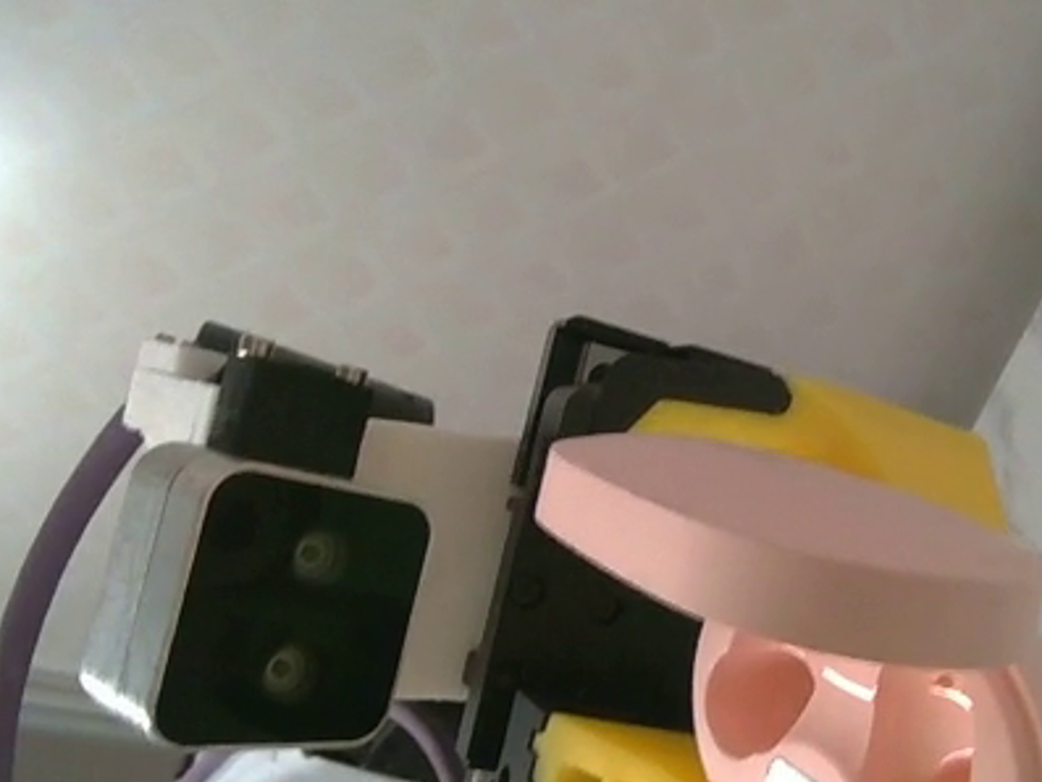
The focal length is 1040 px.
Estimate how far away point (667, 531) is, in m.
0.090
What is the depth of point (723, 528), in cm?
8.6
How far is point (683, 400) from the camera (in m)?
0.156
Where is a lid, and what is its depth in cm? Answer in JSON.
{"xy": [780, 547], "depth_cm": 8.4}
